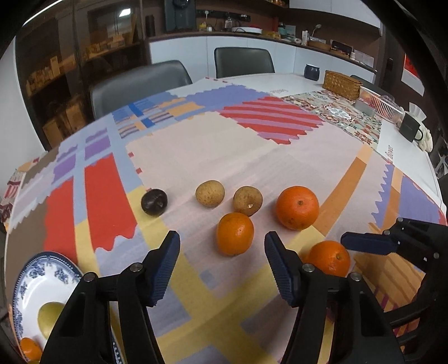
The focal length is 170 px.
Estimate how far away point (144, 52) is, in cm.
70.8
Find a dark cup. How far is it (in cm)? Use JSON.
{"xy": [312, 72], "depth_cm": 66.3}
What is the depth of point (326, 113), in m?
0.355
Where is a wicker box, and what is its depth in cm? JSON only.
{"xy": [342, 84], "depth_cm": 49.9}
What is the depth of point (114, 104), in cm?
42.0
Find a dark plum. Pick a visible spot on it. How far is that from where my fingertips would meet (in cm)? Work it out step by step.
Where the fingertips would meet: pixel (221, 235), depth ~ 13.1 cm
Dark plum: pixel (154, 202), depth ~ 15.4 cm
Ahead = object depth - fingertip depth = 15.4 - 13.1 = 2.3 cm
Right of the fingertips ~ -6.4 cm
Down from the fingertips ~ -2.4 cm
Total distance = sqrt(ahead**2 + right**2 + down**2) = sqrt(2.3**2 + (-6.4)**2 + (-2.4)**2) = 7.2 cm
